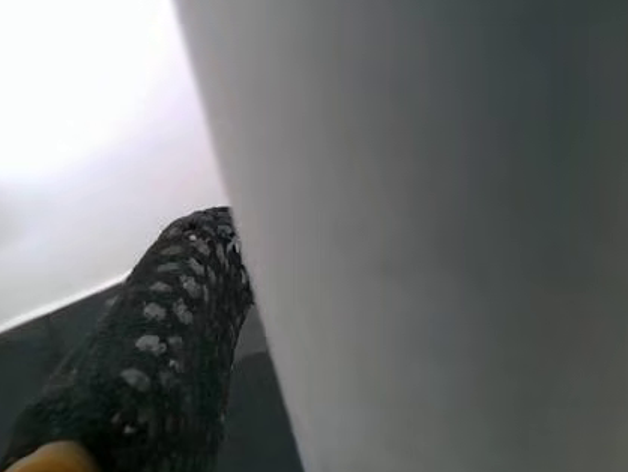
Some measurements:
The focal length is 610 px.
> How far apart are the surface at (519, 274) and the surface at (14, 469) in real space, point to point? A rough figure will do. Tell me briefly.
About 5 centimetres apart.
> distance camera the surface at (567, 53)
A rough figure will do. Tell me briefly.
4 centimetres or so.
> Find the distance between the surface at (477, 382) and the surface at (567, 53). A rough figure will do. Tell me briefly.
About 3 centimetres.
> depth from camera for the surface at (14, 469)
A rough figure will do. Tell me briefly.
About 6 centimetres from the camera.
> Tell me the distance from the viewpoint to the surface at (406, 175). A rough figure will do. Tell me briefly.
Depth: 5 centimetres.
